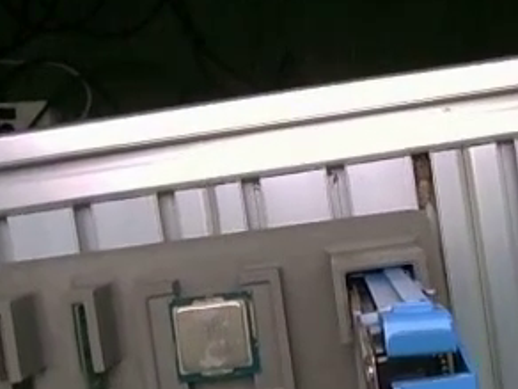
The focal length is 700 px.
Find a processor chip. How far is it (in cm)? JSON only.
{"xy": [215, 343], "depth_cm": 30.8}
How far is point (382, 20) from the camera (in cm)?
115.0
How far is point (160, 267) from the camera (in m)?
0.32
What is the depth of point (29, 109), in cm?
114.3
